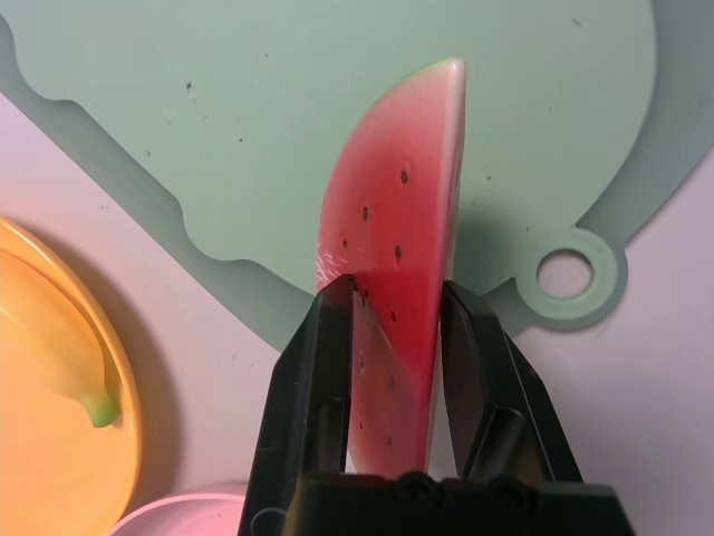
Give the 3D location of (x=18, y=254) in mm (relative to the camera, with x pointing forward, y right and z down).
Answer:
(202, -156, -8)

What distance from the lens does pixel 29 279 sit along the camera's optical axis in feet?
0.65

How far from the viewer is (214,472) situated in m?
0.23

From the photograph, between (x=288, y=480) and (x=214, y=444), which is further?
(x=214, y=444)

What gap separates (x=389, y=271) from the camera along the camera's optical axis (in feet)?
0.36

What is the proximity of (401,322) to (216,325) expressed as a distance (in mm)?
126

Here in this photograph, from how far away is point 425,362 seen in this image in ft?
0.33

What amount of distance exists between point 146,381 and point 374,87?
0.591ft

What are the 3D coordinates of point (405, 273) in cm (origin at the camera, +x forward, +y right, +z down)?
(10.3, 1.1, 0.1)

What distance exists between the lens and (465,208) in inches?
6.61

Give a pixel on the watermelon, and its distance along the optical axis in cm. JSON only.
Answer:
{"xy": [395, 278], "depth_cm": 10.7}

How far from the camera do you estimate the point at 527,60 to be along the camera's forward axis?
15.2cm

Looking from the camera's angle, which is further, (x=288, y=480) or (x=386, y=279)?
(x=386, y=279)

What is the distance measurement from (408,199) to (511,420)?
49 mm

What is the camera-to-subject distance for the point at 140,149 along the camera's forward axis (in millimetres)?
195

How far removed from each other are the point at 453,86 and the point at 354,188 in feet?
0.14

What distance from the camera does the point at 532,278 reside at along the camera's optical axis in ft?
0.55

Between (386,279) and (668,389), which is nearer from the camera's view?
(386,279)
